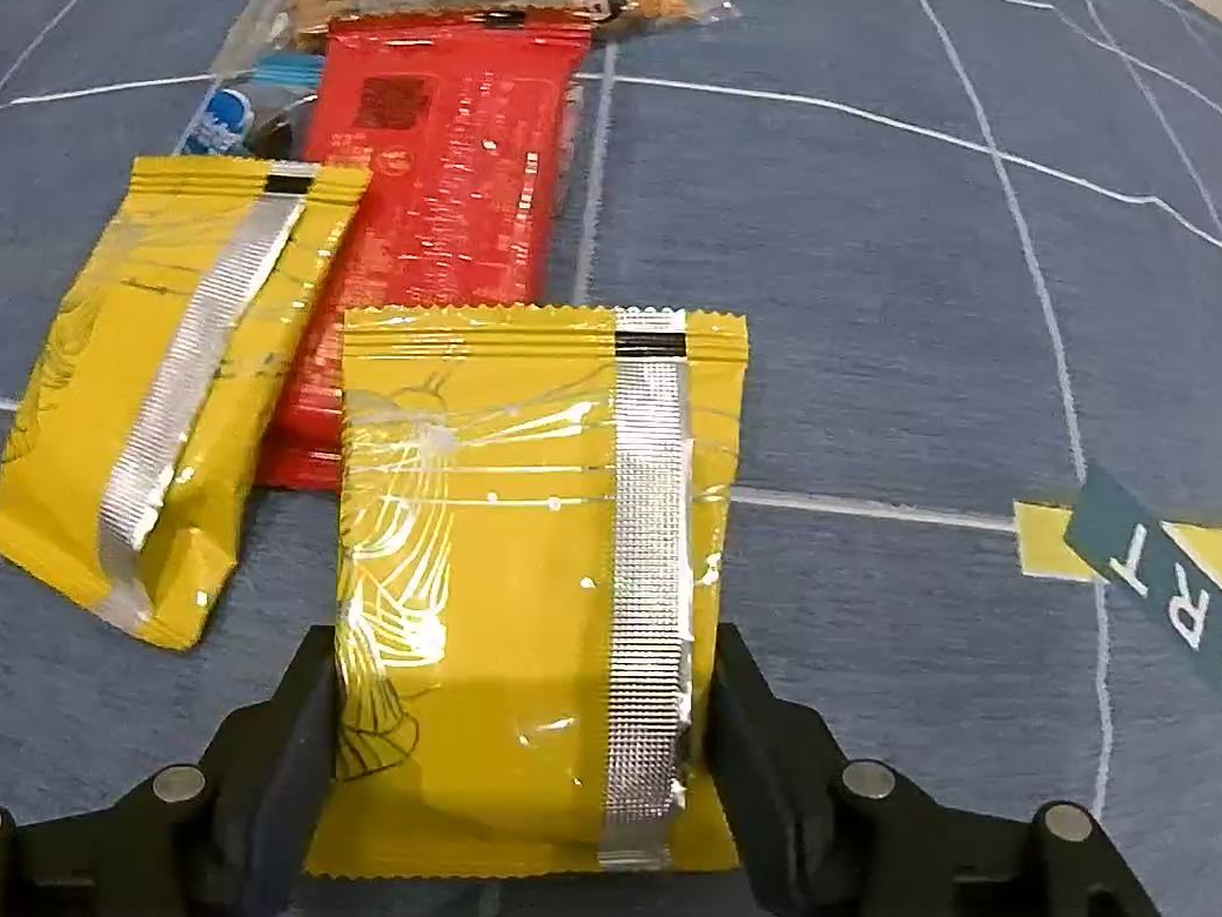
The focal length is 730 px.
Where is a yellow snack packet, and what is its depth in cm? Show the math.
Position in the image: (524, 550)
Opposite edges: (337, 590), (720, 599)
Size in the image = √((720 − 337)² + (599 − 590)²) = 383 px
Physical size ≈ 6.0 cm
Depth = focal length × physical size ÷ size in the image = 730 × 6.0 ÷ 383 = 11.4 cm
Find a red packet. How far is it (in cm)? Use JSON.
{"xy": [443, 175], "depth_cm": 13.5}
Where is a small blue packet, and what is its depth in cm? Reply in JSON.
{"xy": [229, 116], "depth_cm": 15.3}
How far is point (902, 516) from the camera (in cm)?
13.3
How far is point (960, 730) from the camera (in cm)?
11.4
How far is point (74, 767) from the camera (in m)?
0.116
